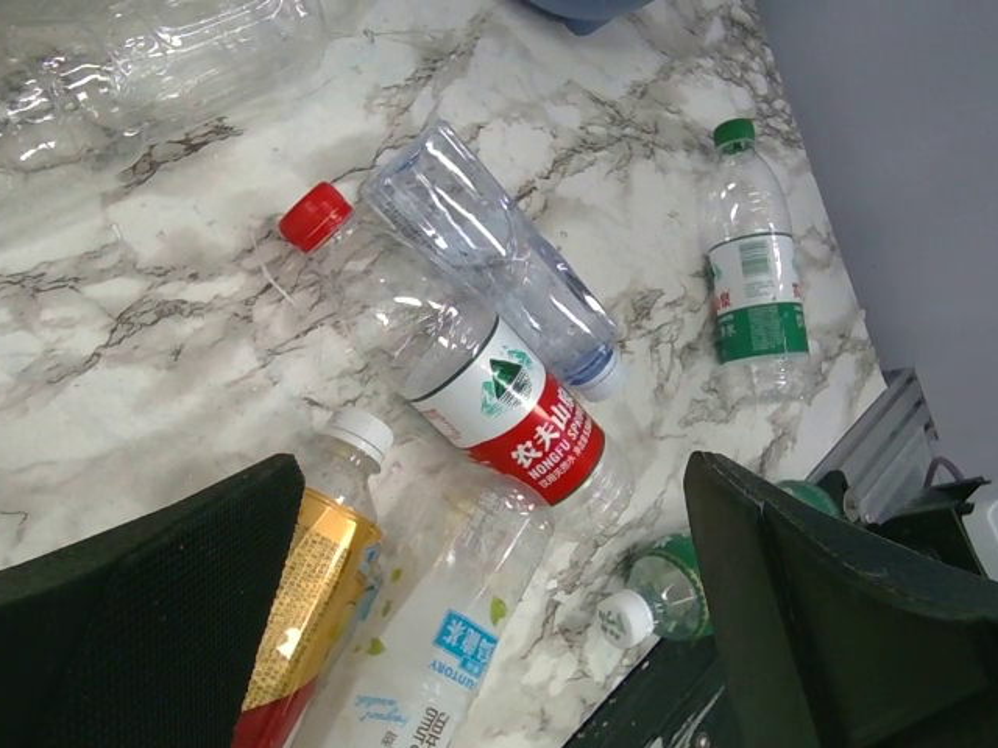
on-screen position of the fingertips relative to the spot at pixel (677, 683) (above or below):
Above.
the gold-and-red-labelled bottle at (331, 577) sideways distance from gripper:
Left by 6.6 cm.
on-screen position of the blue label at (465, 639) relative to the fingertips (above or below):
Below.
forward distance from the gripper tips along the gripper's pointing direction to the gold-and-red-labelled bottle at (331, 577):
2.7 cm.
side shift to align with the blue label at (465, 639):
Left by 1.8 cm.
